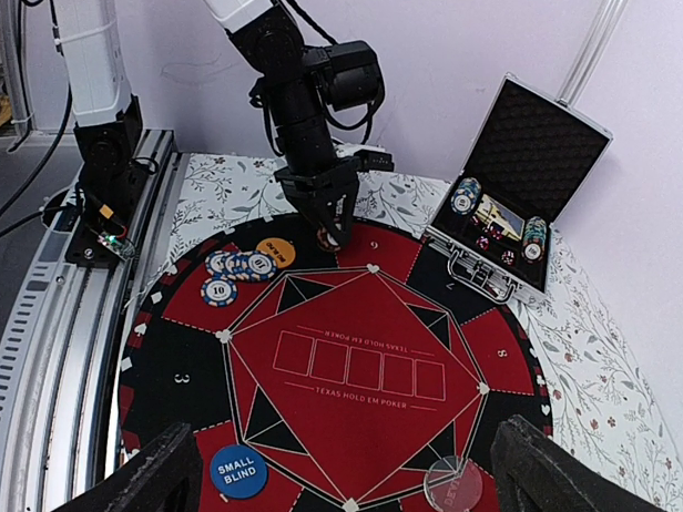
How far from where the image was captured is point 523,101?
51.9 cm

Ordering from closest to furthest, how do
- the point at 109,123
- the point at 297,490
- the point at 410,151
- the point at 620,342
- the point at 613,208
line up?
the point at 297,490
the point at 109,123
the point at 620,342
the point at 613,208
the point at 410,151

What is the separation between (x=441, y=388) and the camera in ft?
1.255

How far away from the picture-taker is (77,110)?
11.80 inches

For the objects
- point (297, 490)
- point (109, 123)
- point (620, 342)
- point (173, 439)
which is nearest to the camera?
point (173, 439)

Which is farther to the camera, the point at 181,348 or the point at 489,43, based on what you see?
the point at 489,43

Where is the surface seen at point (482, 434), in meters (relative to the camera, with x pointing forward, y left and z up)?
(0.352, -0.150, -0.191)

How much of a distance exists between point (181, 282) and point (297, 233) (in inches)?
6.58

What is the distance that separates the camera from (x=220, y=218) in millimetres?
481

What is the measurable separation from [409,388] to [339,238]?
191 mm

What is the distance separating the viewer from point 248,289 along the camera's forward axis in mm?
412

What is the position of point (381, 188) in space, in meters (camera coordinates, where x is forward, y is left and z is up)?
(0.619, -0.067, 0.111)

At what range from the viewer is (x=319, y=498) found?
10.94 inches

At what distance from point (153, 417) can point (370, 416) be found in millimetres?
204

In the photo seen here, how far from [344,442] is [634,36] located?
0.792 m

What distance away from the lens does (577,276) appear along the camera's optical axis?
0.597 metres

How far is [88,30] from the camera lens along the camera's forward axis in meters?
0.251

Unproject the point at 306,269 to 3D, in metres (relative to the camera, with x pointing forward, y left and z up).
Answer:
(0.453, 0.042, -0.017)

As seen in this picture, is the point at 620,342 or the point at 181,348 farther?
the point at 620,342

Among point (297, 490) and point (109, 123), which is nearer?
point (297, 490)

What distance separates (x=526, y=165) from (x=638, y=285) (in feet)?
0.942

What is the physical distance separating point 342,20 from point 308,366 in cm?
49.9

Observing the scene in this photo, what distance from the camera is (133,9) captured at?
43.2 centimetres
